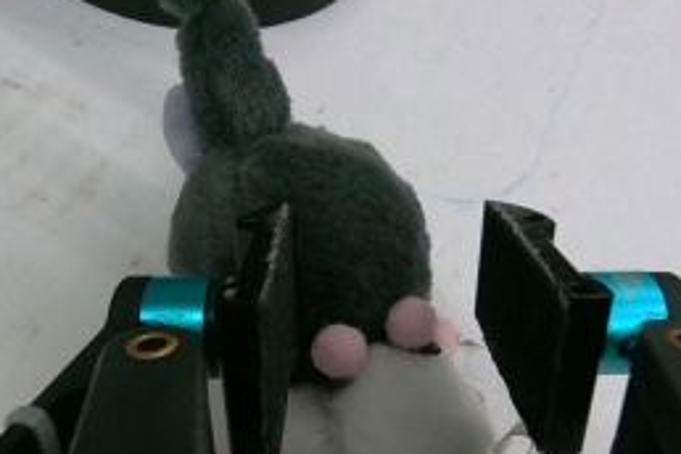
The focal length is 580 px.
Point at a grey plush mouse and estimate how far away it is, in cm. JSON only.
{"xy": [259, 159], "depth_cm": 11.1}
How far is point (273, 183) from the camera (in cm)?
11.0
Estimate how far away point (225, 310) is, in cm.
7.8
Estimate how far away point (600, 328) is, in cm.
8.2
